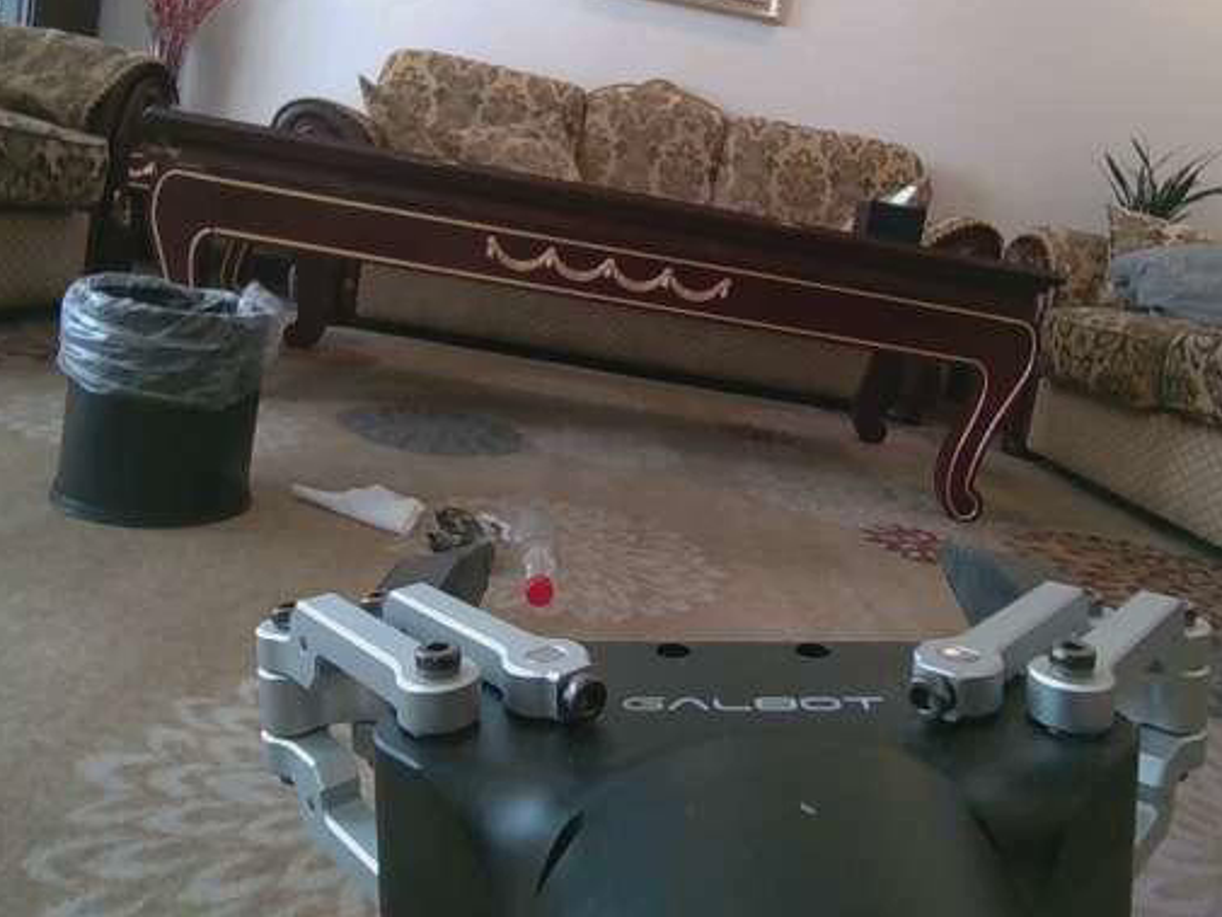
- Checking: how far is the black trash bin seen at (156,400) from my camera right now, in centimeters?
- 108.4 centimeters.
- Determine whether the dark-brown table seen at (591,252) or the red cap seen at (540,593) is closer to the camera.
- The red cap.
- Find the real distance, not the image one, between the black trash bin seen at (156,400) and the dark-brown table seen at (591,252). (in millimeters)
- 830 millimeters.
